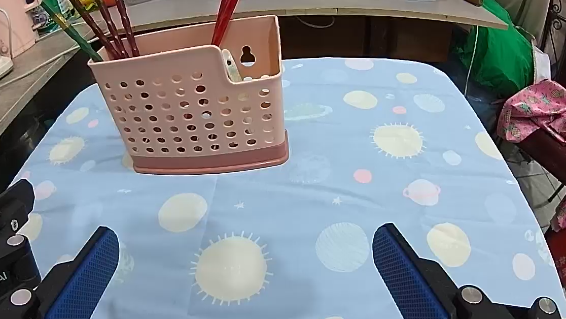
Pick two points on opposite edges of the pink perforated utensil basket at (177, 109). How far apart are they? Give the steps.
Physical size ≈ 16.2 cm
Edges: (180, 27), (200, 173)
Size in pixels = sqrt((200 - 180)^2 + (173 - 27)^2) = 147 px
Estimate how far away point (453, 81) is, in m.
0.871
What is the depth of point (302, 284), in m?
0.237
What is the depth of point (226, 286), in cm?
24.5
